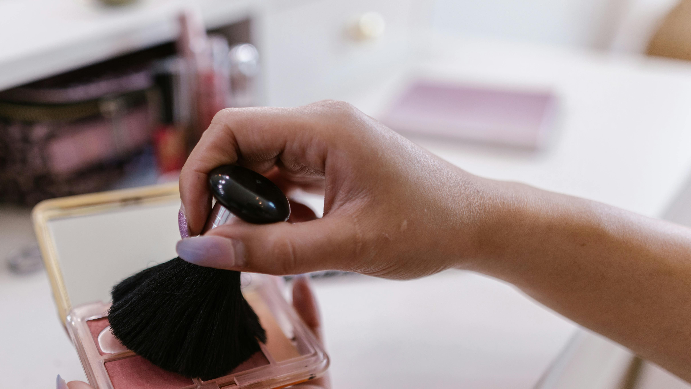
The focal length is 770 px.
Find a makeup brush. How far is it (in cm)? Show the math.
Pixel: (198, 295)
Endpoints: (158, 365), (261, 176)
Apparent size = √((261 - 158)² + (365 - 176)²) = 215 px
Actual size ≈ 7.9 cm
Depth = focal length · actual size / apparent size = 770 · 7.9 / 215 = 28.3 cm
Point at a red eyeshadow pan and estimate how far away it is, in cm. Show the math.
Pixel: (142, 379)
Endpoints: (108, 375), (194, 385)
Apparent size = √((194 - 108)² + (385 - 375)²) = 87 px
Actual size ≈ 3.2 cm
Depth = focal length · actual size / apparent size = 770 · 3.2 / 87 = 28.3 cm
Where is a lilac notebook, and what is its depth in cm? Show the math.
Pixel: (474, 113)
Endpoints: (390, 109), (552, 119)
Apparent size = √((552 - 390)² + (119 - 109)²) = 162 px
Actual size ≈ 11.6 cm
Depth = focal length · actual size / apparent size = 770 · 11.6 / 162 = 55.1 cm
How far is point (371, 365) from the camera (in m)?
0.328
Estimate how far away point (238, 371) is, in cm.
28.8
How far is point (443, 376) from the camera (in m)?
0.322
